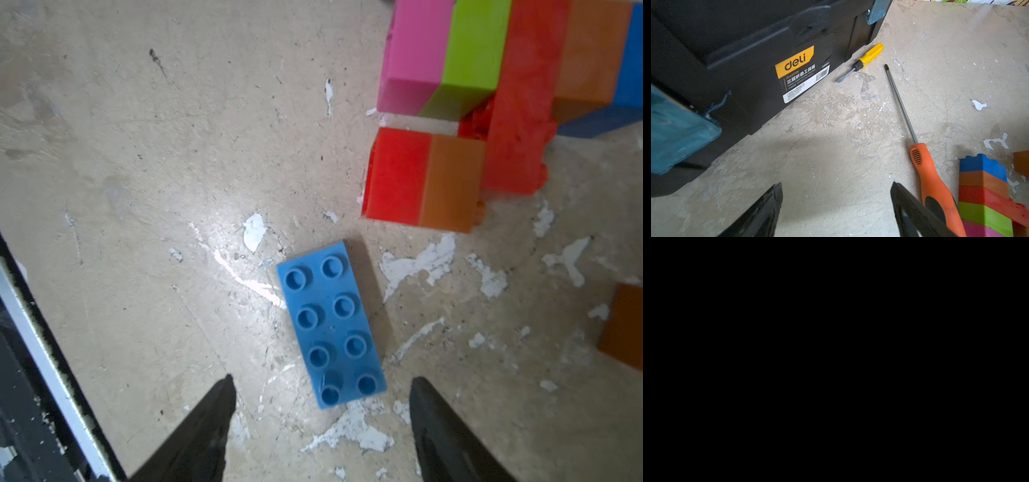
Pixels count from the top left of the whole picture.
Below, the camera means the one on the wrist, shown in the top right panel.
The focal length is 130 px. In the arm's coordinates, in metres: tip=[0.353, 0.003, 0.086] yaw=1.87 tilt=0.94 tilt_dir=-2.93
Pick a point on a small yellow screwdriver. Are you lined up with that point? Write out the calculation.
Small yellow screwdriver: at (867, 57)
Spot straight below the gripper: (831, 189)
Gap right in the picture ≈ 0.062 m
Gap up in the picture ≈ 0.200 m
Picture right, in the arm's axes = (cos(yaw), sin(yaw)) = (cos(1.87), sin(1.87)) = (-0.295, 0.956)
Picture up, in the arm's axes = (-sin(yaw), cos(yaw)) = (-0.956, -0.295)
Move = gap right × picture right + gap up × picture up = 0.062 × (-0.295, 0.956) + 0.200 × (-0.956, -0.295) = (-0.209, 0.000) m
Target = tip + move = (0.353, 0.003) + (-0.209, 0.000) = (0.144, 0.003) m
Distance to move = √((-0.209)² + 0.000²) = 0.209 m
Lined up (within 0.02 m)? 0.209 ≥ 0.02, so no
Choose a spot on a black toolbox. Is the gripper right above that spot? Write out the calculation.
Black toolbox: at (753, 61)
Spot straight below the gripper: (831, 189)
Gap right in the picture ≈ -0.066 m
Gap up in the picture ≈ 0.079 m
Picture right, in the arm's axes = (cos(yaw), sin(yaw)) = (cos(1.87), sin(1.87)) = (-0.295, 0.956)
Picture up, in the arm's axes = (-sin(yaw), cos(yaw)) = (-0.956, -0.295)
Move = gap right × picture right + gap up × picture up = -0.066 × (-0.295, 0.956) + 0.079 × (-0.956, -0.295) = (-0.056, -0.086) m
Target = tip + move = (0.353, 0.003) + (-0.056, -0.086) = (0.297, -0.083) m
Distance to move = √((-0.056)² + (-0.086)²) = 0.103 m
Lined up (within 0.02 m)? 0.103 ≥ 0.02, so no
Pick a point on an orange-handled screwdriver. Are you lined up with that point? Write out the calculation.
Orange-handled screwdriver: at (931, 178)
Spot straight below the gripper: (831, 189)
Gap right in the picture ≈ 0.122 m
Gap up in the picture ≈ 0.011 m
Picture right, in the arm's axes = (cos(yaw), sin(yaw)) = (cos(1.87), sin(1.87)) = (-0.295, 0.956)
Picture up, in the arm's axes = (-sin(yaw), cos(yaw)) = (-0.956, -0.295)
Move = gap right × picture right + gap up × picture up = 0.122 × (-0.295, 0.956) + 0.011 × (-0.956, -0.295) = (-0.047, 0.113) m
Target = tip + move = (0.353, 0.003) + (-0.047, 0.113) = (0.306, 0.116) m
Distance to move = √((-0.047)² + 0.113²) = 0.122 m
Lined up (within 0.02 m)? 0.122 ≥ 0.02, so no
